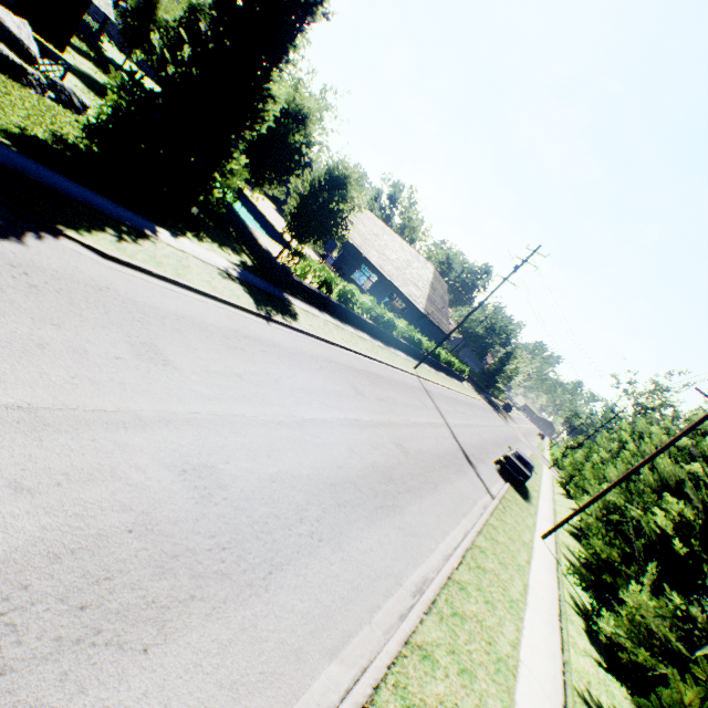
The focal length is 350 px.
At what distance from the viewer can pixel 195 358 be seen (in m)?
7.18

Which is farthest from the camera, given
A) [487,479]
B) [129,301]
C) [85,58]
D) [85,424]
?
[85,58]

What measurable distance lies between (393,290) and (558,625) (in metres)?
29.4

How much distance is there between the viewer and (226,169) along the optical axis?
13.0m

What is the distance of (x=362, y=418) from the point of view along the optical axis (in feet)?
37.4

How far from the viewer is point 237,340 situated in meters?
9.20

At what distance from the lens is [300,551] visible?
5379mm

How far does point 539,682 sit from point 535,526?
11.2 meters

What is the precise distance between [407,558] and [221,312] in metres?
7.61

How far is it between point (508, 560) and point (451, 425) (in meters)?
10.6

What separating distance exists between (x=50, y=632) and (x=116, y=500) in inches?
51.2

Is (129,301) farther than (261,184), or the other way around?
(261,184)

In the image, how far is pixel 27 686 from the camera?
101 inches

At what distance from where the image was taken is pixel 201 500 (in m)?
4.79

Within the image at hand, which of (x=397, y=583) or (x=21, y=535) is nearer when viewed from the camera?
(x=21, y=535)

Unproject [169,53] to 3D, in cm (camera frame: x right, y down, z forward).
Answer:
(-1284, -2093, 2467)

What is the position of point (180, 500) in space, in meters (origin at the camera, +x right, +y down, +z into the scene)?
(-2.23, 1.89, 4.57)

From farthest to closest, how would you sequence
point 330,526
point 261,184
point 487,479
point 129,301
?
point 261,184, point 487,479, point 129,301, point 330,526

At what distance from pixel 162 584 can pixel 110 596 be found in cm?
50

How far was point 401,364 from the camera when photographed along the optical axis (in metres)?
24.0

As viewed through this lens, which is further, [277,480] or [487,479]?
[487,479]

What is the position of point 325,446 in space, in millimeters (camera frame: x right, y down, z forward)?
(-665, 2177, 8344)

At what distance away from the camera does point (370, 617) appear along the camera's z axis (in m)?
5.39
